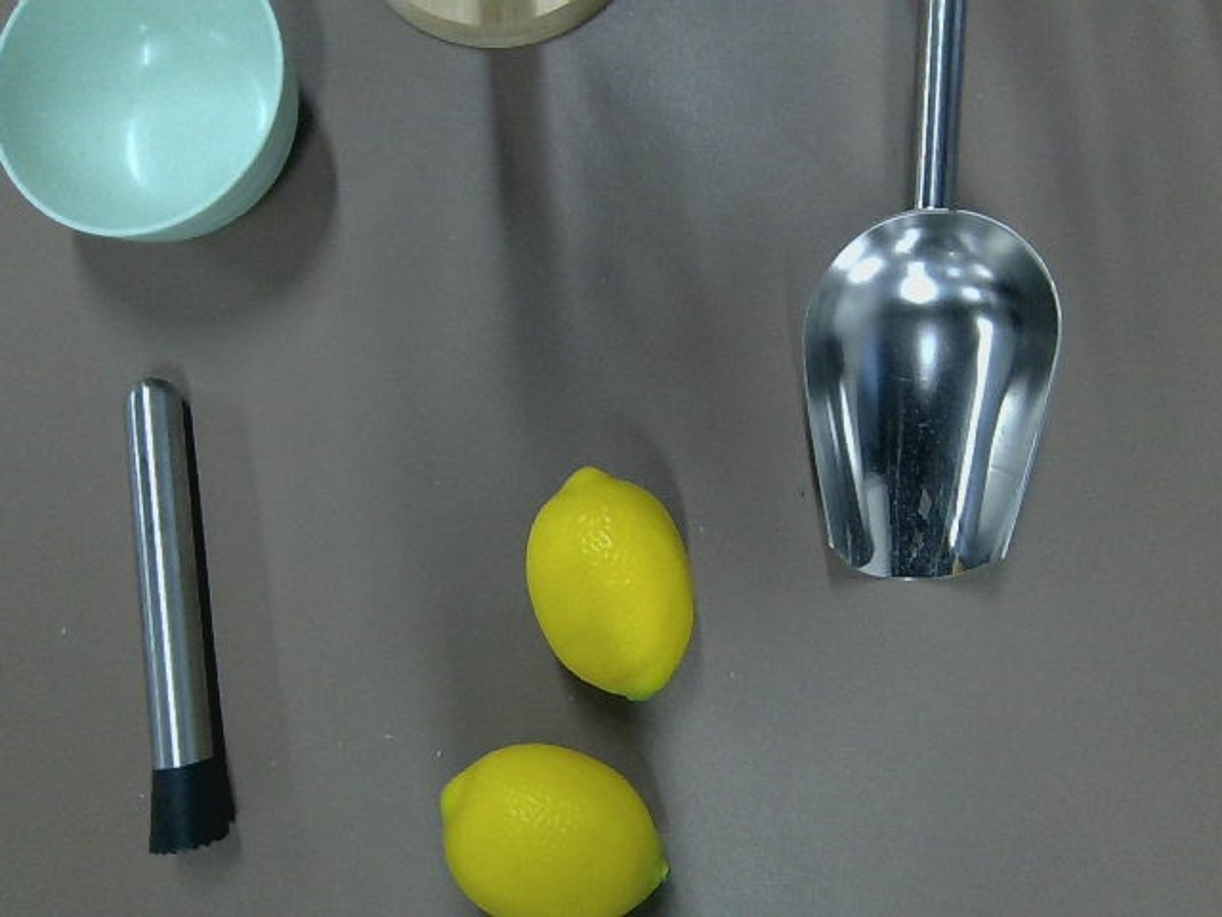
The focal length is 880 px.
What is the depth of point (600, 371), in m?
0.395
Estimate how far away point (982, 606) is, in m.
0.369
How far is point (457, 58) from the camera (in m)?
0.414
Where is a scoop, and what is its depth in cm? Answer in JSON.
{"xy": [930, 335], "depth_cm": 34.7}
